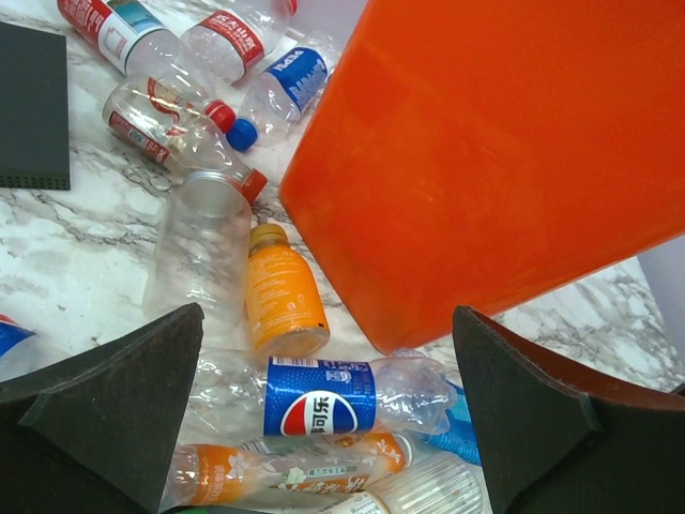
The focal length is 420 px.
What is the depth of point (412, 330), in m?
0.371
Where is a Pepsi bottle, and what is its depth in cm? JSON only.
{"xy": [246, 398], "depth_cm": 29.2}
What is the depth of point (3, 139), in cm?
31.7
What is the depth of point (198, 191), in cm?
35.3
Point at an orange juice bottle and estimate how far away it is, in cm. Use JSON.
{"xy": [289, 326], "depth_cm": 31.9}
